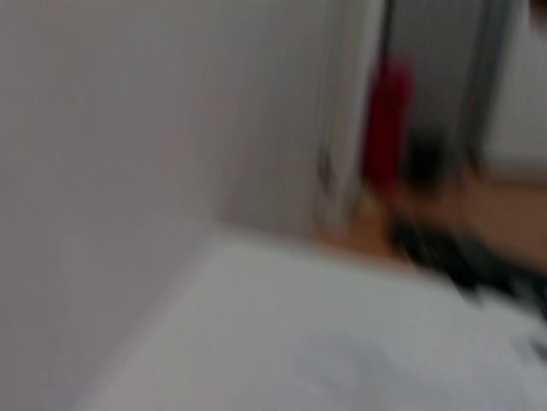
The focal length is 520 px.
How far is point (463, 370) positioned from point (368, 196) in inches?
71.71

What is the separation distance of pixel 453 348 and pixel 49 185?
47.0cm

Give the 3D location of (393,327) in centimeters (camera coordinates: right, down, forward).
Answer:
(15.2, 14.5, 63.2)

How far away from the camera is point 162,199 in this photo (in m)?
0.563

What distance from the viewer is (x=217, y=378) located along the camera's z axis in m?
0.533

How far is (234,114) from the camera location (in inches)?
29.45

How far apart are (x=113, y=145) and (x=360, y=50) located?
1.305 meters

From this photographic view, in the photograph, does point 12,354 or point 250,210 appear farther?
point 250,210

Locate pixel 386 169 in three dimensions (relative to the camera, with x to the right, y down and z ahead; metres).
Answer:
(0.526, -0.167, 2.306)

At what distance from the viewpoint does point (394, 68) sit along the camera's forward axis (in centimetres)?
225.7

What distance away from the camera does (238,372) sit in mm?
542

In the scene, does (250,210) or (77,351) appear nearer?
(77,351)

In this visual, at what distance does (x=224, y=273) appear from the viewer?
0.705 metres

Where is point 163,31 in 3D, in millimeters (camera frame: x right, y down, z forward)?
(-99, -168, 500)

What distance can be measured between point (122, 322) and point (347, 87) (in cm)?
130.7

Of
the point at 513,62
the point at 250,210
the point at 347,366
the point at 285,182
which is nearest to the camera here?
the point at 347,366

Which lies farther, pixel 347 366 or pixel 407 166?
pixel 407 166

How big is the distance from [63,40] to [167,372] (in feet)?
1.093

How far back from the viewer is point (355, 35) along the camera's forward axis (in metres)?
1.582

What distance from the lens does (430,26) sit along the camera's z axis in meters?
2.225

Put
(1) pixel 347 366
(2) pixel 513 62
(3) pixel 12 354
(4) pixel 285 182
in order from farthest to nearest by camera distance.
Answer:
(2) pixel 513 62
(4) pixel 285 182
(1) pixel 347 366
(3) pixel 12 354

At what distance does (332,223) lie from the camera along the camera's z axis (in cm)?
203.0

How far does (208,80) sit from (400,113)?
170.5 cm
